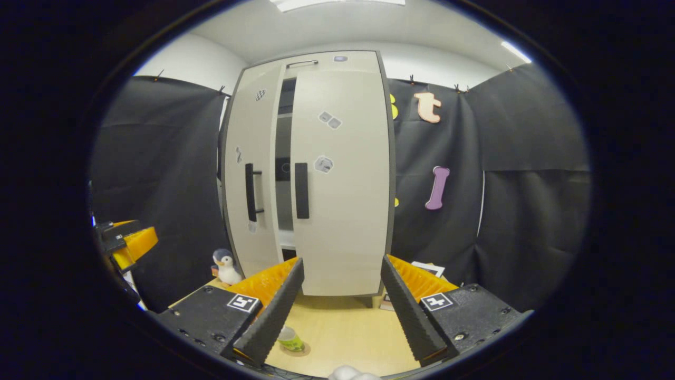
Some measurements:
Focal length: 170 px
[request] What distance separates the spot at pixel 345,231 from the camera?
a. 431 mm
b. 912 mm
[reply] a
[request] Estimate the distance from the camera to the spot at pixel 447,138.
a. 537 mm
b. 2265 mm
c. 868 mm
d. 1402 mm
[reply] c
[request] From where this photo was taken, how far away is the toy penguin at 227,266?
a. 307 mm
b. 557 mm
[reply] b
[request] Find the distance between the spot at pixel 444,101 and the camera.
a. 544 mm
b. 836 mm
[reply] b
